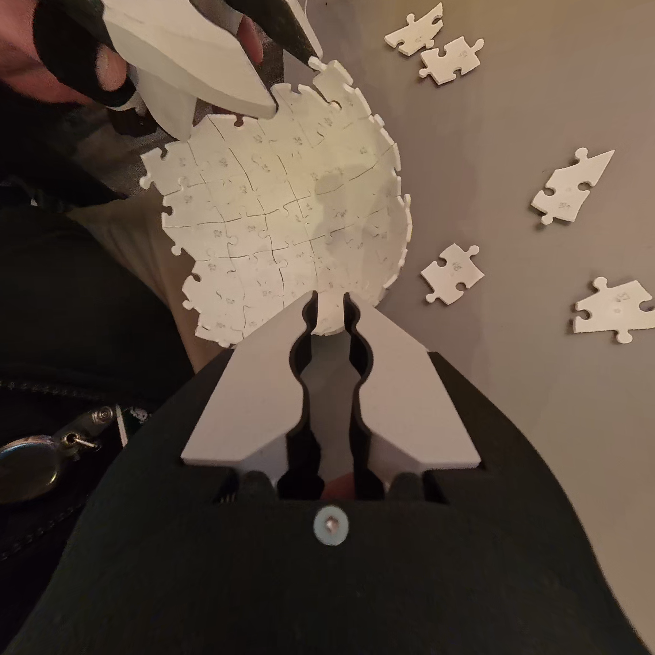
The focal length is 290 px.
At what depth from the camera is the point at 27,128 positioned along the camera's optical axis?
19.9 cm

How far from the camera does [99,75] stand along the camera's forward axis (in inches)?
4.47

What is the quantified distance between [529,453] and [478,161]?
18.2 cm

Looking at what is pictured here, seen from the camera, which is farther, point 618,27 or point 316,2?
point 316,2

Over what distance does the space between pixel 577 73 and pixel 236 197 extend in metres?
0.210

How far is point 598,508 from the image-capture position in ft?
0.466

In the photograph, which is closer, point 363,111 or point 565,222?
point 363,111

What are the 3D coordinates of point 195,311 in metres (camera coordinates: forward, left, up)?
(0.242, 0.108, 0.014)

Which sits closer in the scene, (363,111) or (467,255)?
(363,111)

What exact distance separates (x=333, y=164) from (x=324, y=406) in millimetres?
143

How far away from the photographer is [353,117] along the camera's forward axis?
0.129 metres

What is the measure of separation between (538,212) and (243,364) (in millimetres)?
182

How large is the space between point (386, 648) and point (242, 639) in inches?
0.74

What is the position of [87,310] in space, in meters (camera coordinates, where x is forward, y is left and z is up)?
(0.187, 0.151, 0.011)

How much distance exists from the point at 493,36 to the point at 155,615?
301 millimetres

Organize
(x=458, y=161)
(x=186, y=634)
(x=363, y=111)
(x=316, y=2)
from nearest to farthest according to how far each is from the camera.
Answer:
(x=186, y=634), (x=363, y=111), (x=458, y=161), (x=316, y=2)

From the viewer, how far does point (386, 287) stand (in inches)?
5.46

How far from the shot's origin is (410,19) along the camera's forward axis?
20.5 cm

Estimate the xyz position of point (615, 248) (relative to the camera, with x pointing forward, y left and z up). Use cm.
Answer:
(15.2, -15.1, 4.2)

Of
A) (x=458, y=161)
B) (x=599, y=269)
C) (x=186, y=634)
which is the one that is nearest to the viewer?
(x=186, y=634)

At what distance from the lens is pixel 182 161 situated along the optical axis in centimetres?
14.8

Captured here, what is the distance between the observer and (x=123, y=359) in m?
0.188

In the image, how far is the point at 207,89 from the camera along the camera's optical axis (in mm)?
107
